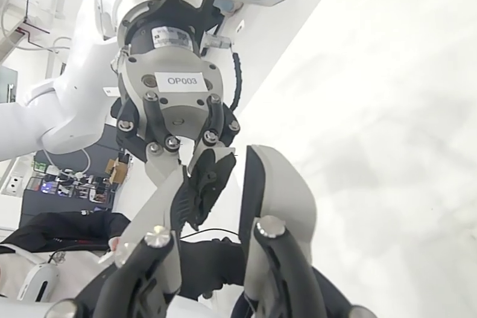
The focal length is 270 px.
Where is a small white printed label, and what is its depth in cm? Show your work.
Location: (184, 79)
Endpoints: (157, 82), (205, 82)
Span in the image = 205 - 157 = 48 px
Physical span ≈ 3.4 cm
Distance = focal length · physical span / span in the image = 270 · 3.4 / 48 = 19.1 cm
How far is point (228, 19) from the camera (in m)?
2.555
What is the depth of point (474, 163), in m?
0.230
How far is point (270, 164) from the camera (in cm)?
10.6
